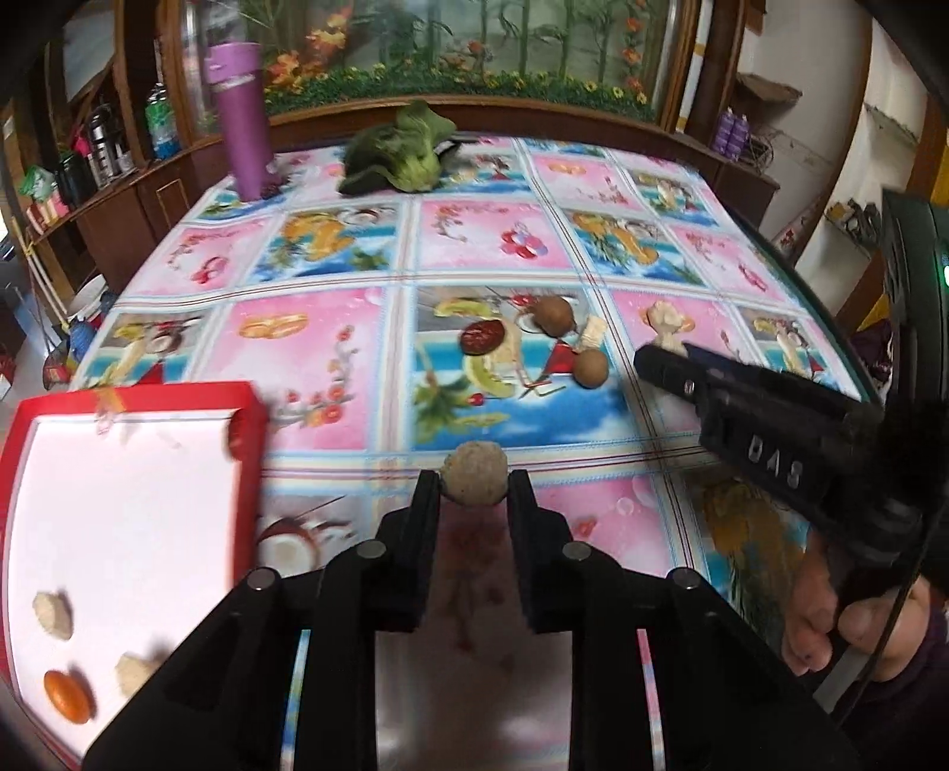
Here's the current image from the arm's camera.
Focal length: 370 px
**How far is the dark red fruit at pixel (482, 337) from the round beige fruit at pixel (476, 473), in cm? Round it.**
11 cm

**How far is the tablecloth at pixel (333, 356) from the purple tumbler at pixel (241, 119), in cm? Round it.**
35 cm

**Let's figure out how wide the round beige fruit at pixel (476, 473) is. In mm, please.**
22 mm

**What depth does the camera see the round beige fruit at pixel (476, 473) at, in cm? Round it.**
11 cm

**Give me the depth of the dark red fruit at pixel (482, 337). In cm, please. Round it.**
21 cm

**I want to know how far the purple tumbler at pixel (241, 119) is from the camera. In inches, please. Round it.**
11 in

